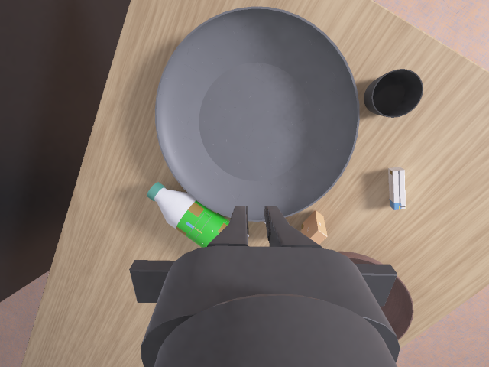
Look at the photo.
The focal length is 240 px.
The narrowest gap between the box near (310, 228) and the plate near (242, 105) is 0.023 metres.
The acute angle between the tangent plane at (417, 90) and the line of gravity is 2°.
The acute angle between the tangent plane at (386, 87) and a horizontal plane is 0°.
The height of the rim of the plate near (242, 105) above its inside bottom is 0.035 metres.
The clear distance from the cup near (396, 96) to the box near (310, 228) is 0.157 metres.
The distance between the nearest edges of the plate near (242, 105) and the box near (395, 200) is 0.064 metres.
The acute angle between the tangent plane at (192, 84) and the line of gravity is 67°.
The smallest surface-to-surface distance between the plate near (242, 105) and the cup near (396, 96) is 0.012 metres.
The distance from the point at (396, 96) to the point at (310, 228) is 0.203 metres.
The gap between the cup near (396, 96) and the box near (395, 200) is 0.073 metres.
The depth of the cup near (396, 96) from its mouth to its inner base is 0.042 metres.
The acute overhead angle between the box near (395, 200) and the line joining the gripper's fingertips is 77°.
